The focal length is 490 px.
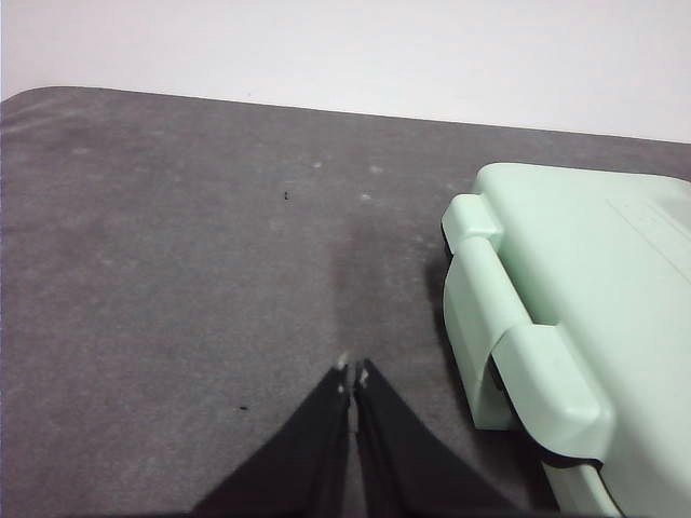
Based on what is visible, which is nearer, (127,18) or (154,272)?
(154,272)

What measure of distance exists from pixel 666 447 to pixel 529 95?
0.64 metres

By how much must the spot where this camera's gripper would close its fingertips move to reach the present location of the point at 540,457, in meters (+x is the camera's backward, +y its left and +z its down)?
(-0.050, -0.069, 0.046)

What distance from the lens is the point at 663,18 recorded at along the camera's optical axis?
25.56 inches

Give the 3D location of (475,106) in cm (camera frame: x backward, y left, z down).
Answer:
(-70.6, -17.5, -22.0)

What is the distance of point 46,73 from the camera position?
25.86 inches

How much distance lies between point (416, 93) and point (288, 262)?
1.392 feet

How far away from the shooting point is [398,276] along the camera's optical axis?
1.203 ft

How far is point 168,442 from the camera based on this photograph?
233mm

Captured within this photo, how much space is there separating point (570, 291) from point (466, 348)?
0.06 metres

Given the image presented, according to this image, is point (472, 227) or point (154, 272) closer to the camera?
point (472, 227)

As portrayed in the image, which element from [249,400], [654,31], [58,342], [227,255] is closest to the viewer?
[249,400]

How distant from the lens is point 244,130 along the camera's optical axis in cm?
59.3

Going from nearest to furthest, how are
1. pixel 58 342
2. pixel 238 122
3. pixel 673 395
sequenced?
1. pixel 673 395
2. pixel 58 342
3. pixel 238 122

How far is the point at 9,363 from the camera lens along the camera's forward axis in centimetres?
26.2

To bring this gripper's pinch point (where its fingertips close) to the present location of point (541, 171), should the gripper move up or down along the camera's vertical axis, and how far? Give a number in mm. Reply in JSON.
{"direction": "up", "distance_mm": 87}

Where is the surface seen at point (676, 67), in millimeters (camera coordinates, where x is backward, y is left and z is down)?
(-685, -450, -269)

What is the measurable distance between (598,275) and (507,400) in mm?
79

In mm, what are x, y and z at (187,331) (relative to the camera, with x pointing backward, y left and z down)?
(-295, 100, 43)

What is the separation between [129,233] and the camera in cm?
37.6

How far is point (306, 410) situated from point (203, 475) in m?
0.16

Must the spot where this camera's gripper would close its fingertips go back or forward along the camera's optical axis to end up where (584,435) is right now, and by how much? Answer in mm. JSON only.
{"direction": "forward", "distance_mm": 40}

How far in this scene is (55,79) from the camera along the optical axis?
661 millimetres

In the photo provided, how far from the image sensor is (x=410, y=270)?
1.231 ft

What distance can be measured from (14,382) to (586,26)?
729 mm

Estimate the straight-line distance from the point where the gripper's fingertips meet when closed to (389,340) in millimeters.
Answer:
178
